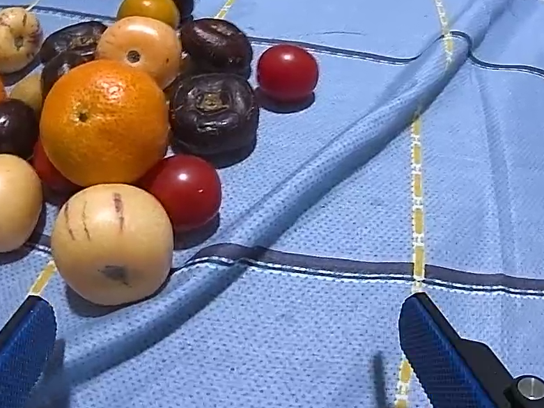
How much is the width of the red tomato? Use mm. Digits only. 31
Order the pale streaked fruit and the red tomato by distance to the camera: which is closest? pale streaked fruit
How far is the pale streaked fruit @ x=112, y=245 located from the red tomato @ x=288, y=73? Use mm. Digits only. 125
